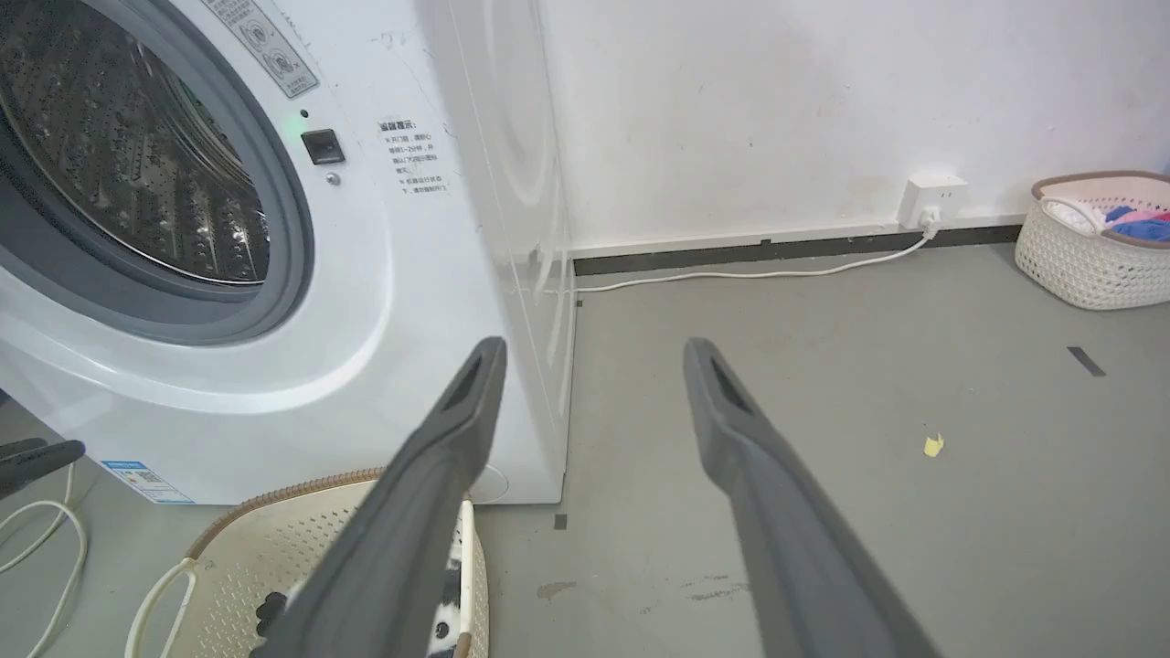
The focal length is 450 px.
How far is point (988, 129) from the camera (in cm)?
76.3
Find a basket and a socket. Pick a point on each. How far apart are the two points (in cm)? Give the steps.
Basket: pixel (1070, 257), depth ~ 72.1 cm
Socket: pixel (936, 190), depth ~ 80.2 cm
Difference in the image plane ~ 22.5 cm
Depth difference = 80.2 - 72.1 = 8.1 cm
Total distance = sqrt(difference in the image plane**2 + depth difference**2) = sqrt(22.5**2 + 8.1**2) = 23.9 cm
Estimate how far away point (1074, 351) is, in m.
0.675
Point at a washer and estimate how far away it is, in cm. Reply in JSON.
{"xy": [281, 227], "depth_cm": 33.7}
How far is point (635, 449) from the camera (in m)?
0.647
